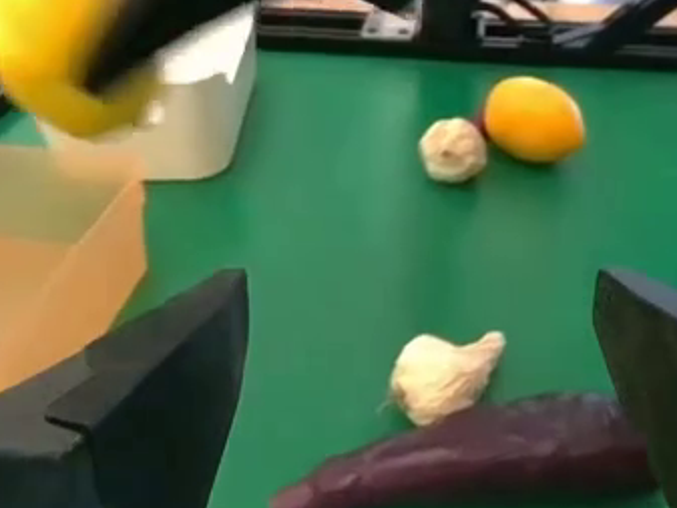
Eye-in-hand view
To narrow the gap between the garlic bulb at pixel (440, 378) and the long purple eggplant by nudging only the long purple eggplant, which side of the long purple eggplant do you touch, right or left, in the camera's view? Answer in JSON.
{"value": "right"}
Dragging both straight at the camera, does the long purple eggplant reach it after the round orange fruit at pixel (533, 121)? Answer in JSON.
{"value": "no"}
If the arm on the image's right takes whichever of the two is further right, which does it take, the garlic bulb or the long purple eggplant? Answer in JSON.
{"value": "the long purple eggplant"}
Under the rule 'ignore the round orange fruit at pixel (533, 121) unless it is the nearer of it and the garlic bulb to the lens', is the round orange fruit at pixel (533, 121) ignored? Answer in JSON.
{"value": "yes"}
